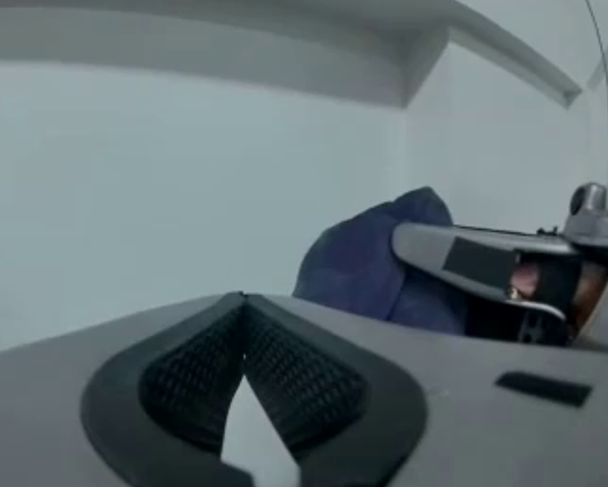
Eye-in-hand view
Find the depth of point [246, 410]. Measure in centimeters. 56.2 cm
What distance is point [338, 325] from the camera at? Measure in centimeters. 9.8 cm
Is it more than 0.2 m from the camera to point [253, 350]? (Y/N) N
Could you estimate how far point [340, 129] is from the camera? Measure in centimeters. 47.5 cm
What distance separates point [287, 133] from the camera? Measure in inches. 17.2 in
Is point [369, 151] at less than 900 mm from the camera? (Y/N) Y
